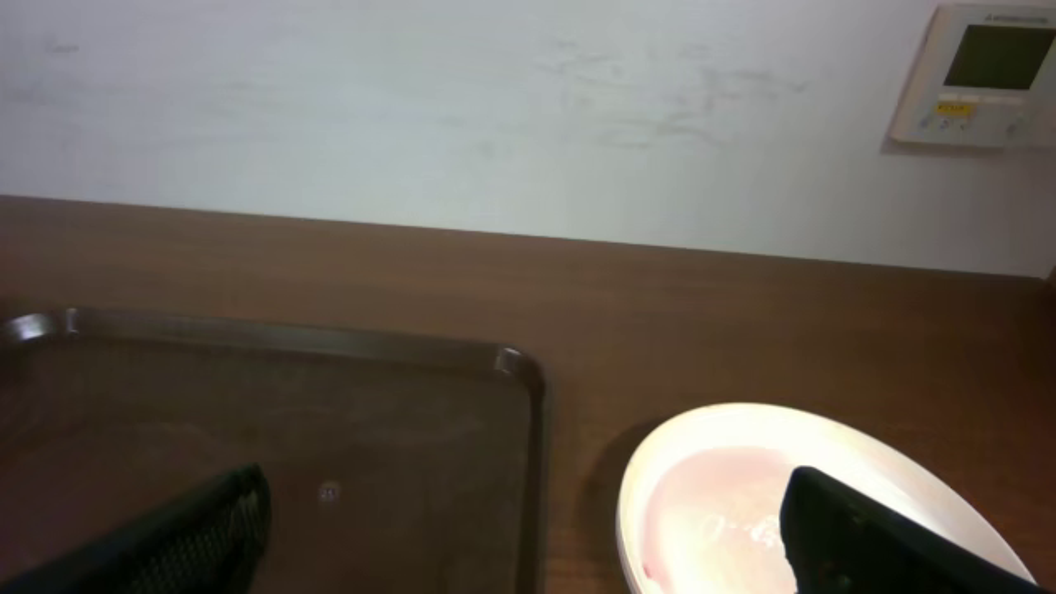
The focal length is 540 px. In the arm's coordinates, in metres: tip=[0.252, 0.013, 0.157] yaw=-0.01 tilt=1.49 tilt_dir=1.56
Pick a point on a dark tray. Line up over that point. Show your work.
Dark tray: pixel (386, 423)
Going straight down, the gripper lands: below the picture
Error right in the picture ≈ -0.081 m
Error up in the picture ≈ 0.196 m
Picture right, in the arm's axes = (cos(yaw), sin(yaw)) = (cos(-0.01), sin(-0.01)) = (1.000, -0.010)
Picture up, in the arm's axes = (-sin(yaw), cos(yaw)) = (0.010, 1.000)
Move = error right × picture right + error up × picture up = -0.081 × (1.000, -0.010) + 0.196 × (0.010, 1.000) = (-0.079, 0.197) m
Target = tip + move = (0.252, 0.013) + (-0.079, 0.197) = (0.173, 0.210) m
Length of the move = √((-0.079)² + 0.197²) = 0.212 m
Lined up before the move (within 0.02 m)? 0.212 ≥ 0.02, so no
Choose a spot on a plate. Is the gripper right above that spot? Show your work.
Plate: pixel (710, 467)
Going straight down, the gripper lands: below the picture
Error right in the picture ≈ 0.118 m
Error up in the picture ≈ 0.163 m
Picture right, in the arm's axes = (cos(yaw), sin(yaw)) = (cos(-0.01), sin(-0.01)) = (1.000, -0.010)
Picture up, in the arm's axes = (-sin(yaw), cos(yaw)) = (0.010, 1.000)
Move = error right × picture right + error up × picture up = 0.118 × (1.000, -0.010) + 0.163 × (0.010, 1.000) = (0.120, 0.162) m
Target = tip + move = (0.252, 0.013) + (0.120, 0.162) = (0.372, 0.175) m
Length of the move = √(0.120² + 0.162²) = 0.202 m
Lined up (within 0.02 m)? 0.202 ≥ 0.02, so no
